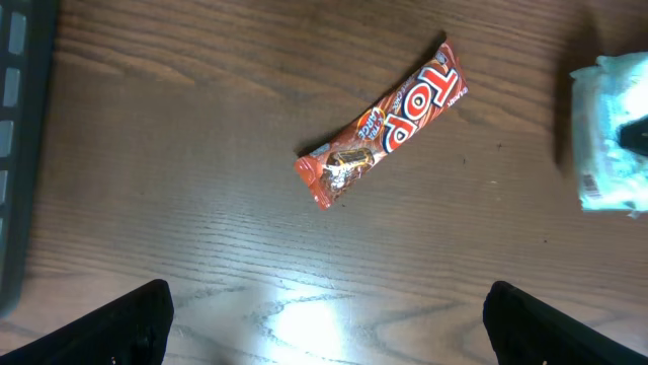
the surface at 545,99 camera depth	31.8 cm
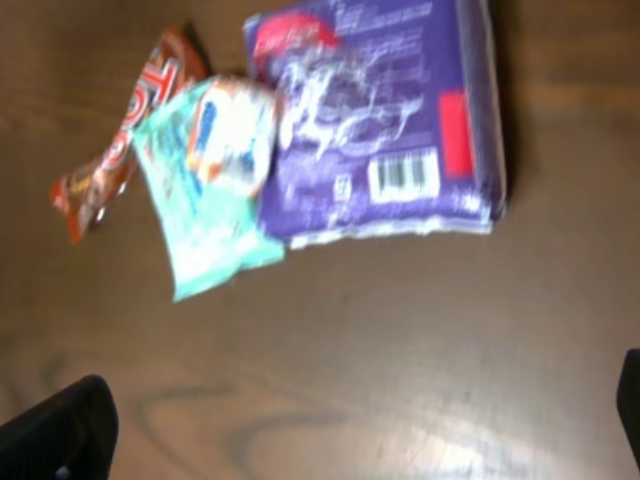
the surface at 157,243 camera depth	38.6 cm
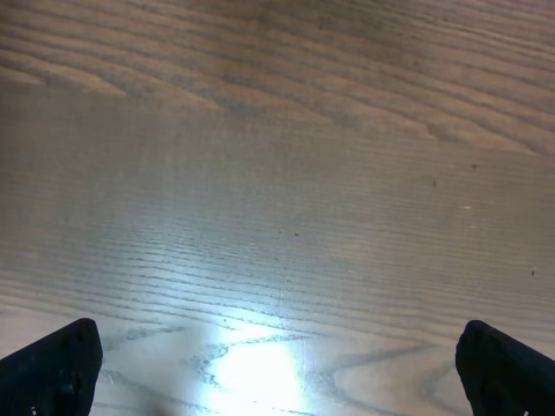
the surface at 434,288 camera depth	33.2 cm
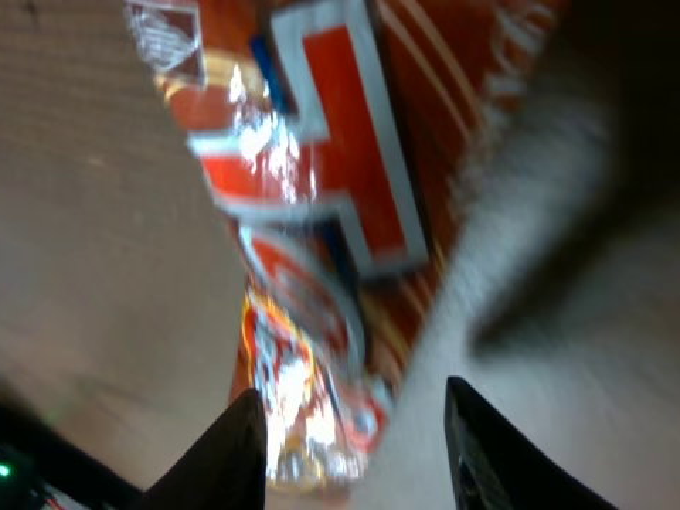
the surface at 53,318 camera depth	21.1 cm
